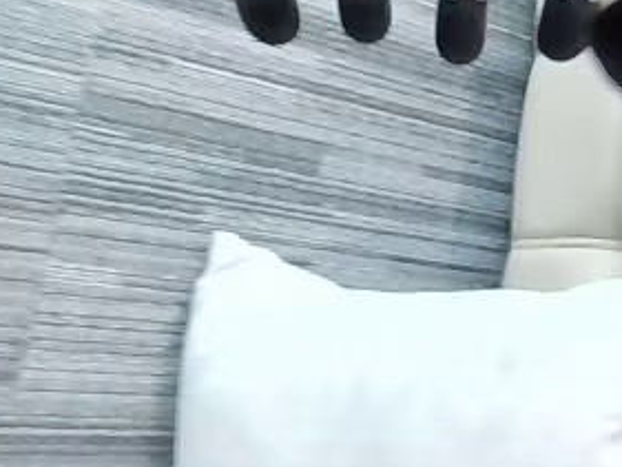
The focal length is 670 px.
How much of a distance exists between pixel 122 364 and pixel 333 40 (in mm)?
312

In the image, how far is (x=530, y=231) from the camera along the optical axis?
0.614 m

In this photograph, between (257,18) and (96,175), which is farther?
(96,175)

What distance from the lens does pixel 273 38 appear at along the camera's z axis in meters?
0.175

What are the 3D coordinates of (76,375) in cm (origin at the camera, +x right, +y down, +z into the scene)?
(-16.4, 10.1, 54.4)

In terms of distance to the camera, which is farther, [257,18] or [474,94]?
[474,94]

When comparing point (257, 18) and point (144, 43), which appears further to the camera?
point (144, 43)

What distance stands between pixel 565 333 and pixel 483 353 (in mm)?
48

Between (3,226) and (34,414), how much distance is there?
0.444 ft

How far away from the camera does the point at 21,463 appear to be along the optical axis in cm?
53.7

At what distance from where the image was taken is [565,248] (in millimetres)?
560

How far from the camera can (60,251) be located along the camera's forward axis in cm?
54.4

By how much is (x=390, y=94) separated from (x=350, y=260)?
0.156 meters

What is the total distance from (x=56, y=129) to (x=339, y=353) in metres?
0.275

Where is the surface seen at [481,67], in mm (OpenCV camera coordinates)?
(165, -161, 626)

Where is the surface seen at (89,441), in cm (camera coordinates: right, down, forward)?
(-15.3, 14.9, 54.5)

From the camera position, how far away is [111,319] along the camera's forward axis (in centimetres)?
55.0

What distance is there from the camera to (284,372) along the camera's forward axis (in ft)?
1.555

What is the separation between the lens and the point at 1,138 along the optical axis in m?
0.538

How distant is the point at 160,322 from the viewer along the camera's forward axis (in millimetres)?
556

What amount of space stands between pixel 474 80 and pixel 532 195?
125mm
